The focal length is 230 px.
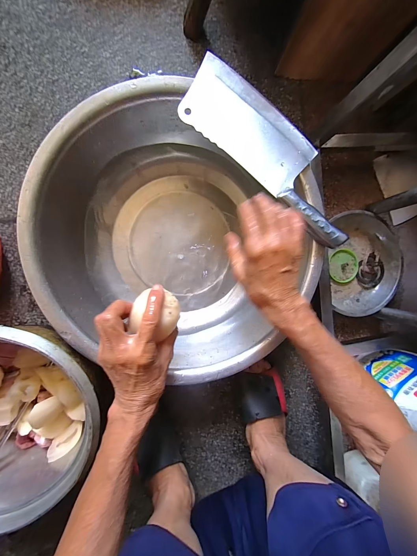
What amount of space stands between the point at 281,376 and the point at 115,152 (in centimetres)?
53.5

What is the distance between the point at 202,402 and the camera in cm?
47.8

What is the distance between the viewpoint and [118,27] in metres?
0.424

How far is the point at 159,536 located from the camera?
8.78 inches

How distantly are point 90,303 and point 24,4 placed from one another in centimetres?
53.5

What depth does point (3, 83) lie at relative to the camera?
1.319ft

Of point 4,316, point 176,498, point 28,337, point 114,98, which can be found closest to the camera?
point 28,337

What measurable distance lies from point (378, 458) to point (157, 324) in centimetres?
29.0

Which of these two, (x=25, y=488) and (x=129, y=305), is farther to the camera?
(x=25, y=488)

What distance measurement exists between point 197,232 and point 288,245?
20.9 cm

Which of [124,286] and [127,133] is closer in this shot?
[127,133]

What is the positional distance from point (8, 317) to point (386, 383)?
71.3 cm

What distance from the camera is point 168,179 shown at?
0.434 metres

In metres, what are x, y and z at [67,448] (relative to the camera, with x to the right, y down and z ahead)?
(-0.230, 0.277, 0.375)

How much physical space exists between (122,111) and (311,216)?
32.0cm

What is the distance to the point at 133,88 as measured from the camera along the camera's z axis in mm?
316

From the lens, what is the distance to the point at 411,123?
440 mm

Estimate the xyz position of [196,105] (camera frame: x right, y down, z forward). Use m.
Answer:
(-0.017, -0.243, 0.323)

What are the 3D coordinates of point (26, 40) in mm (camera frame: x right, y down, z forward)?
(-319, -418, 403)

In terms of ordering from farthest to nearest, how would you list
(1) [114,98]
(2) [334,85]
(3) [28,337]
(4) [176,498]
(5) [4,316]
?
1. (2) [334,85]
2. (5) [4,316]
3. (4) [176,498]
4. (1) [114,98]
5. (3) [28,337]

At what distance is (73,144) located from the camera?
12.78 inches

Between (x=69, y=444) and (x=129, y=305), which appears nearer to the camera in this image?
(x=129, y=305)

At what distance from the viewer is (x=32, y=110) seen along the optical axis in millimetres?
409
